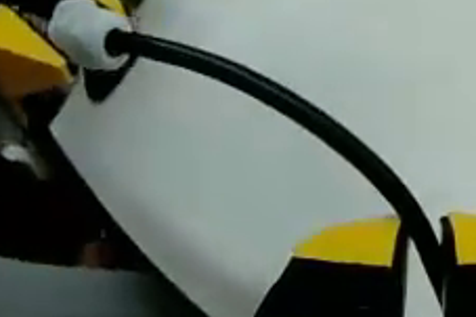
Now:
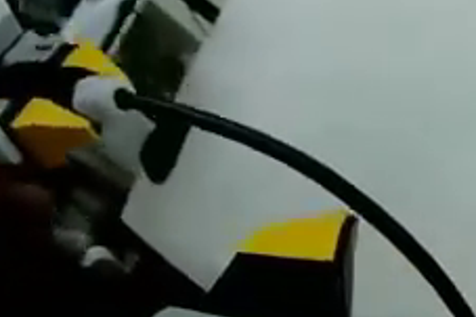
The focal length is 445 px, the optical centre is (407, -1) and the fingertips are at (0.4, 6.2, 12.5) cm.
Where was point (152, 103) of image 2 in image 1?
[148, 43]
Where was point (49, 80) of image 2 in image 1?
out of view
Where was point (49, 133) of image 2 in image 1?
[11, 60]
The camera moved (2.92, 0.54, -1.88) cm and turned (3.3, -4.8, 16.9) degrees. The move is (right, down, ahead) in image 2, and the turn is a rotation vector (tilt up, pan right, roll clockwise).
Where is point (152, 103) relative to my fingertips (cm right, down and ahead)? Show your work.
Match in image 1: (148, 43)
Lens distortion: too large to triangulate
Estimated depth ≈ 13.4 cm
Right of the camera ≈ -8.9 cm
Down from the camera ≈ 3.6 cm
Offset = (right, down, depth) − fingertips = (-8.9, 3.6, 13.4) − (0.4, 6.2, 12.5) = (-9.3, -2.6, 0.9) cm
Between the fingers? no
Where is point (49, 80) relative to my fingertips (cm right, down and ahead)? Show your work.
Match in image 1: out of view, so can't triangulate
Estimated depth ≈ 16.7 cm
Right of the camera ≈ -18.0 cm
Down from the camera ≈ 4.1 cm
Offset = (right, down, depth) − fingertips = (-18.0, 4.1, 16.7) − (0.4, 6.2, 12.5) = (-18.4, -2.1, 4.2) cm
Between the fingers? no
